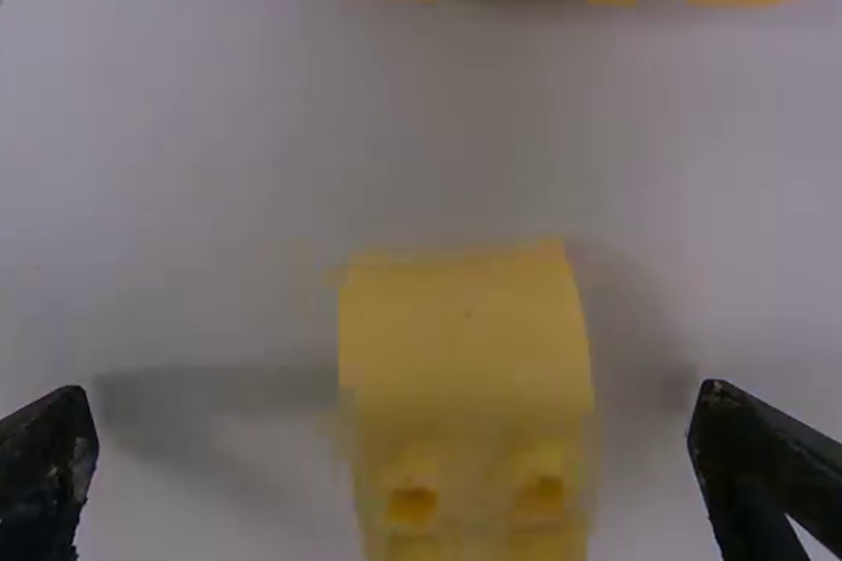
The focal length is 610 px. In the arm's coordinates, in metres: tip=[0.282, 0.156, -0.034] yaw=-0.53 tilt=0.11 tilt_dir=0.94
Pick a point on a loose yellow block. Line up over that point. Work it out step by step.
Loose yellow block: at (465, 336)
Going straight down, the gripper lands at: (394, 418)
Gap right in the image ≈ 0.008 m
Gap up in the image ≈ 0.023 m
Image right, in the arm's axes = (cos(yaw), sin(yaw)) = (cos(-0.53), sin(-0.53)) = (0.863, -0.506)
Image up, in the arm's axes = (-sin(yaw), cos(yaw)) = (0.506, 0.863)
Move = gap right × image right + gap up × image up = 0.008 × (0.863, -0.506) + 0.023 × (0.506, 0.863) = (0.019, 0.016) m
New position = tip + move = (0.282, 0.156) + (0.019, 0.016) = (0.301, 0.172) m
Length of the move = √(0.019² + 0.016²) = 0.025 m
Lined up before the move (within 0.02 m)? 0.025 ≥ 0.02, so no
